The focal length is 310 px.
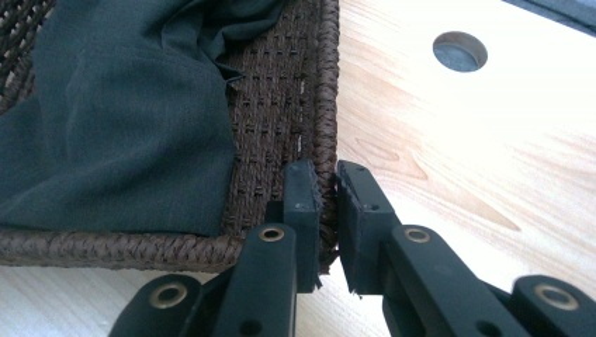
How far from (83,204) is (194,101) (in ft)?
0.27

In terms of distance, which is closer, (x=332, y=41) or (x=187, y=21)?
(x=332, y=41)

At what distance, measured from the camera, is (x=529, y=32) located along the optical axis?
28.8cm

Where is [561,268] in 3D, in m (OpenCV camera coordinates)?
(0.179, 0.068, 0.205)

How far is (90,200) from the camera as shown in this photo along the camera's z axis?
152mm

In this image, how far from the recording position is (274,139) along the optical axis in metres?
0.21

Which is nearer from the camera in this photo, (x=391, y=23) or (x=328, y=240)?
(x=328, y=240)

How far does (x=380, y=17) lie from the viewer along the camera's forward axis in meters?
0.30

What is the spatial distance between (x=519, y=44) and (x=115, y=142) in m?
0.34

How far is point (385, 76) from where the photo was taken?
27.0cm

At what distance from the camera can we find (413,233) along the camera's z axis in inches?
2.83

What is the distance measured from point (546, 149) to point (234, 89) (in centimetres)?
25.1

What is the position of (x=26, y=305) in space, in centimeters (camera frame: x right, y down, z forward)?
(-17.8, 9.1, 20.0)

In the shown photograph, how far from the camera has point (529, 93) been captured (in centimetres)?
26.1

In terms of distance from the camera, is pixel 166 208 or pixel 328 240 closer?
pixel 328 240

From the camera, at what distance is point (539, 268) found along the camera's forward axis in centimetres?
20.6

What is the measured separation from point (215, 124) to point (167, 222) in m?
0.07

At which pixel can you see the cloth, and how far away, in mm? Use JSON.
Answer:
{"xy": [120, 106], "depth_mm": 173}
